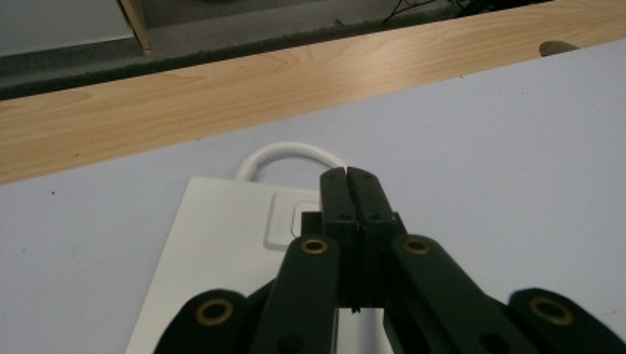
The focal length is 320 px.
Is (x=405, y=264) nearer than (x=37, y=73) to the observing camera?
Yes

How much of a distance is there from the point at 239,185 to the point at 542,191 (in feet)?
0.598

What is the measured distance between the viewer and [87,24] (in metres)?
1.056

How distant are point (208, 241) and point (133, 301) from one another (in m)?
0.049

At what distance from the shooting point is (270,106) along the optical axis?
9.89 inches

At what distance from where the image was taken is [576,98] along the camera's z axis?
0.805 feet

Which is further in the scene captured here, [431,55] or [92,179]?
[431,55]

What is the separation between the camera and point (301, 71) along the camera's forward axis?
0.904 feet

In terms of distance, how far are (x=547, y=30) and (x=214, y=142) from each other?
36.2cm

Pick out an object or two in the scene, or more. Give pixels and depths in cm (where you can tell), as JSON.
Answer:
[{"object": "power strip", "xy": [214, 250], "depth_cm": 14.0}, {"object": "cable", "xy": [290, 149]}]

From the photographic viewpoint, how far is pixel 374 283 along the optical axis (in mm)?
79

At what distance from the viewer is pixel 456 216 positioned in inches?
7.26

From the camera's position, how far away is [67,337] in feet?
0.460

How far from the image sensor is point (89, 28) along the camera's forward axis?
106.9 centimetres

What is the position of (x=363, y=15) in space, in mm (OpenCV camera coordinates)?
(221, -708, 1396)

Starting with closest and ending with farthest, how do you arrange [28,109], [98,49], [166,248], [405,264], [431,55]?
[405,264] → [166,248] → [28,109] → [431,55] → [98,49]

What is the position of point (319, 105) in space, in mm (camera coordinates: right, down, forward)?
(5, -57, 255)

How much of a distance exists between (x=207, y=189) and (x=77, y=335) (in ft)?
0.278
